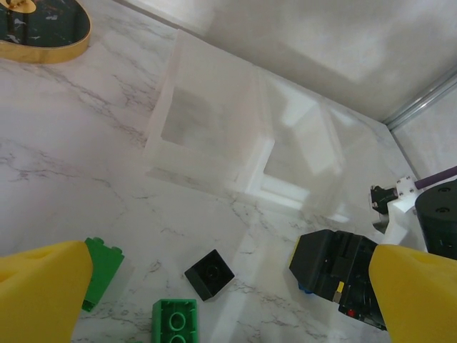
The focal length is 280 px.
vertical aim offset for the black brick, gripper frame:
134 millimetres down
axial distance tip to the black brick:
105 millimetres
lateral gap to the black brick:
19 millimetres left
